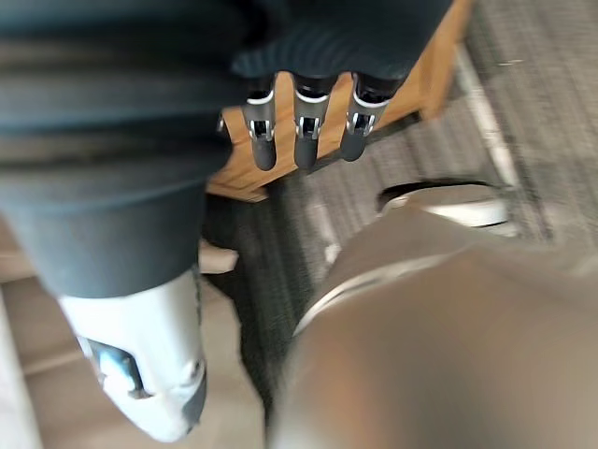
relative depth the surface at (490, 130) wrt the surface at (479, 260) (millimeters): 354
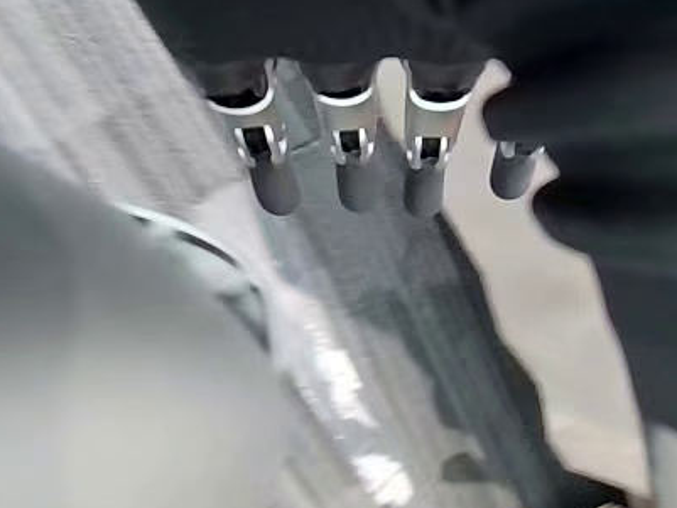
relative depth the surface at (446, 88) wrt the surface at (80, 269) (millimeters): 21
